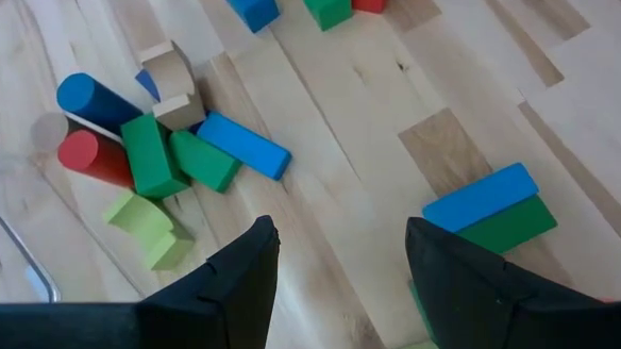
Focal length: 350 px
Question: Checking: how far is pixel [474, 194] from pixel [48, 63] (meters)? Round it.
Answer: 0.40 m

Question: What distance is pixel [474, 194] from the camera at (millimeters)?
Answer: 241 mm

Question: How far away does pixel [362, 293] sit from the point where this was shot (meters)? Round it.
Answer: 0.25 m

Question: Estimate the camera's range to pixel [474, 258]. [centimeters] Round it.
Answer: 8 cm

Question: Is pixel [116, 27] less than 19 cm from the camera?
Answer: no

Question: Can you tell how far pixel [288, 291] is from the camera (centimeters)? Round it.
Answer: 26 cm

